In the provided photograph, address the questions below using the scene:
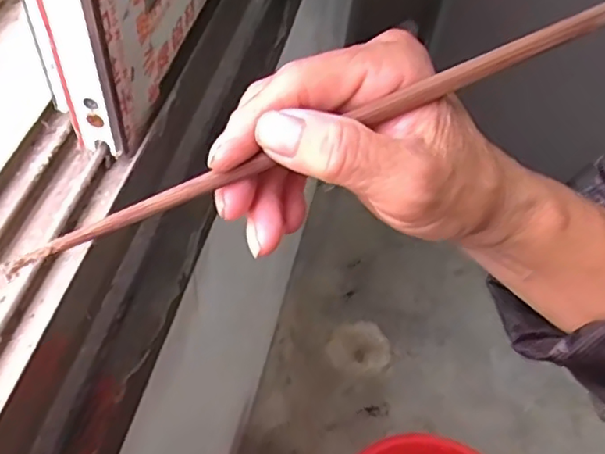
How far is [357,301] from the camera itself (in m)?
1.31

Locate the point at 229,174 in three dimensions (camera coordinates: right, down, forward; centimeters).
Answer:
(-2.6, -1.8, 21.7)

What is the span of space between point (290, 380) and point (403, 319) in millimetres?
261

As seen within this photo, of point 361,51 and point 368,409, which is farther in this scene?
point 368,409

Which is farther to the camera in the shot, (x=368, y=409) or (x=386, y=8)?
(x=386, y=8)

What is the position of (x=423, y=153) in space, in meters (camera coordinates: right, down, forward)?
(0.041, -0.025, 0.210)

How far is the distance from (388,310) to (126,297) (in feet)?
3.35

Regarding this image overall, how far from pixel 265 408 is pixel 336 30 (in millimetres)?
759

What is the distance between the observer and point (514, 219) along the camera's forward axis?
0.802 ft

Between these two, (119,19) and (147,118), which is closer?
(119,19)

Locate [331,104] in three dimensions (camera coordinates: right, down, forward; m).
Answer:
(0.010, -0.043, 0.218)

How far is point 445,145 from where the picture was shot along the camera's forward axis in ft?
0.71

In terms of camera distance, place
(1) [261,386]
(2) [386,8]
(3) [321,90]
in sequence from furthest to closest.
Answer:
1. (2) [386,8]
2. (1) [261,386]
3. (3) [321,90]

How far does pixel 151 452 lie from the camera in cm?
101.9

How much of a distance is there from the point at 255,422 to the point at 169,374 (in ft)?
0.70

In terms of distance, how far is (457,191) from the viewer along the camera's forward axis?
21.8cm

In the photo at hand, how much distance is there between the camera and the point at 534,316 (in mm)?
302

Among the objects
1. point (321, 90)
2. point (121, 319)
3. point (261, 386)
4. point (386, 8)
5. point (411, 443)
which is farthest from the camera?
point (386, 8)

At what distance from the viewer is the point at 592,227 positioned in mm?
252

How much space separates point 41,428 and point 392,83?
0.20 m

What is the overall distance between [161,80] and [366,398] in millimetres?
1050

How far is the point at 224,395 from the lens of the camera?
1.14 meters

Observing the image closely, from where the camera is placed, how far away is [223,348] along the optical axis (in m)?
1.16
